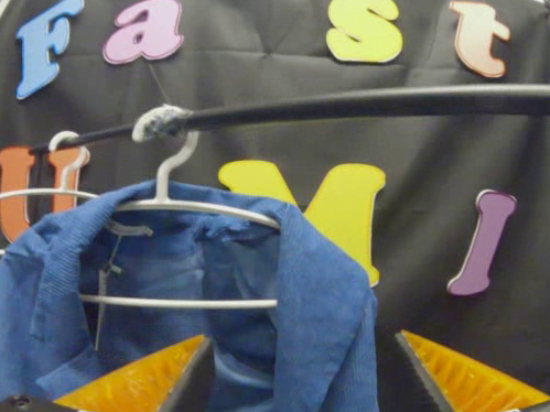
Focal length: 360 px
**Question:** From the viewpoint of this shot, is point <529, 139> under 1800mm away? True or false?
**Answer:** true

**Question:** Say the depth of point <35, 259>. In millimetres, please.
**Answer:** 243mm

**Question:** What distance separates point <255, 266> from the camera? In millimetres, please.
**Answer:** 317mm

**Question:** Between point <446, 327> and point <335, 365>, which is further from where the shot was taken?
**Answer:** point <446, 327>

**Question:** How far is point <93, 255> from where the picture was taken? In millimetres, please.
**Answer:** 286mm

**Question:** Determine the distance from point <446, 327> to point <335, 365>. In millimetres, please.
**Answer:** 624mm

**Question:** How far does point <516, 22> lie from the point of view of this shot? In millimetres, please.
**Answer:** 766mm

